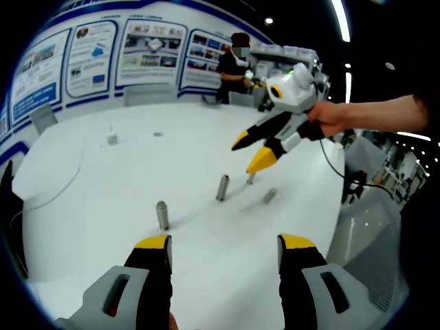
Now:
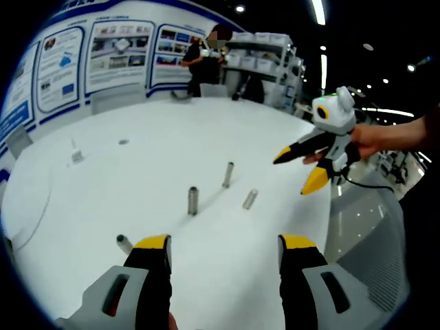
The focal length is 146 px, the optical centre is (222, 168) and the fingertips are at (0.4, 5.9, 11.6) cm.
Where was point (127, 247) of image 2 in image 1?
[164, 216]
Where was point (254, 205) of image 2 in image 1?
[272, 200]
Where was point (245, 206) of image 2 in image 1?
[265, 200]
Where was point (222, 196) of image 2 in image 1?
[246, 190]
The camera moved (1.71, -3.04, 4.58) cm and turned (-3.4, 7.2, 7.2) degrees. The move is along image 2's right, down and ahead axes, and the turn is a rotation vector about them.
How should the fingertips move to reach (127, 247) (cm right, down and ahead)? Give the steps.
Match in image 1: (164, 216)
Lens distortion: too large to triangulate
Depth by eye ≈ 12.5 cm
Right of the camera ≈ -11.0 cm
Down from the camera ≈ 9.3 cm
Offset = (right, down, depth) − fingertips = (-11.0, 9.3, 12.5) − (0.4, 5.9, 11.6) = (-11.4, 3.4, 0.9) cm
Between the fingers? no
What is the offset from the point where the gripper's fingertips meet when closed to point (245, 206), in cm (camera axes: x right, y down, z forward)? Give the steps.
Match in image 1: (265, 200)
Lens distortion: small
With the camera's turn undone = (265, 200) rotated by (3.4, -7.2, -7.2) degrees = (248, 186)
Shift in y = 186 − 206 = -20 px
Pixels from centre = 186 − 168 = 18 px
Depth = (focal length × move down − pixels from centre × move ahead) / shift = (146 × (-3.04) − 18 × 4.58) / (-20) = (-443.84 − 82.44) / (-20) = -526.28 / (-20) = 26.3 cm
Right of the camera ≈ 4.3 cm
Down from the camera ≈ 7.1 cm
Offset = (right, down, depth) − fingertips = (4.3, 7.1, 26.3) − (0.4, 5.9, 11.6) = (3.9, 1.2, 14.7) cm
Between the fingers? no
